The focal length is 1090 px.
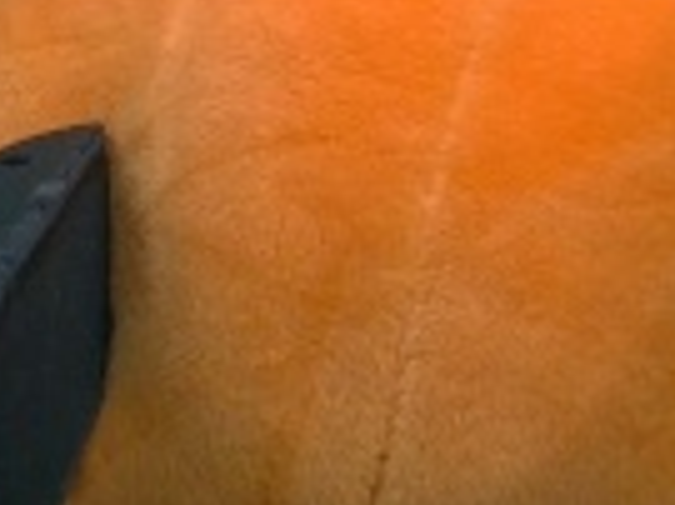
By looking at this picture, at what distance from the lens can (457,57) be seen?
0.084 metres

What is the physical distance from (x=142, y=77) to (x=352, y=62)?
0.060 feet

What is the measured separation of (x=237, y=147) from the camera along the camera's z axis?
86mm

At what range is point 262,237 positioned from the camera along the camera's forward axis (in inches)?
3.36

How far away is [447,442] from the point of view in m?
0.083

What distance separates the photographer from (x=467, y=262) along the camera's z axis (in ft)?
0.273

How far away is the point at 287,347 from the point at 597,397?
2.4 cm

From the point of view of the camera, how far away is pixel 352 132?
0.084m

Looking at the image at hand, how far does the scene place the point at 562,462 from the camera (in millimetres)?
84

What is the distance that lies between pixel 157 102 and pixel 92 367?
0.072 feet

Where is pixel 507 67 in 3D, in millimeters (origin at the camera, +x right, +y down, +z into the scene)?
(13, -15, 85)

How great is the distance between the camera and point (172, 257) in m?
0.088

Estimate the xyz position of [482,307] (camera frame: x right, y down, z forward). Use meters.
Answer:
(0.011, 0.004, 0.083)

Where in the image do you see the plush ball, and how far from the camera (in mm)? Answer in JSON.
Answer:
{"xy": [382, 282], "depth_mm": 83}
